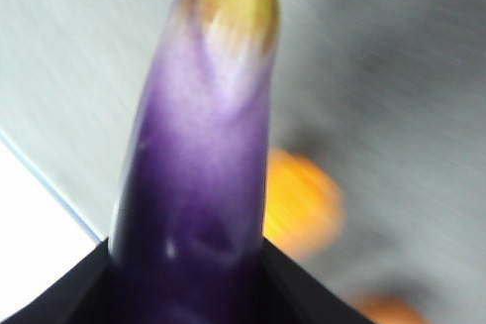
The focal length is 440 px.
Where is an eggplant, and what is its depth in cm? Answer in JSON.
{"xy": [185, 239], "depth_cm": 8.1}
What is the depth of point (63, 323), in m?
0.079
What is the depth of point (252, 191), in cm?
8.8
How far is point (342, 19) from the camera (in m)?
0.219
